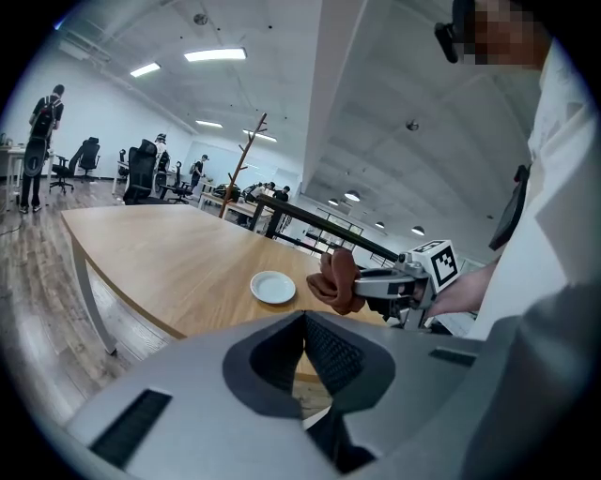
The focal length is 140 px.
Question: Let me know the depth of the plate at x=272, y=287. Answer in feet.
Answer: 1.3

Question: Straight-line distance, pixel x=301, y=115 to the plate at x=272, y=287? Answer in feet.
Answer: 15.4

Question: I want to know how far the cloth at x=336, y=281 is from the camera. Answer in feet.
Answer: 0.6

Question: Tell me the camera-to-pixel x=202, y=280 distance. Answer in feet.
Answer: 1.0

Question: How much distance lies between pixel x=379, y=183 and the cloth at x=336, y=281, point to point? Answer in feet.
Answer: 17.7

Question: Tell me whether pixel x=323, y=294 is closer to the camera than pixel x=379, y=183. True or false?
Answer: true

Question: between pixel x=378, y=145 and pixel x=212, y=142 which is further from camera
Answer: pixel x=212, y=142

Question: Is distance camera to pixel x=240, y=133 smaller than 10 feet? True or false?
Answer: false

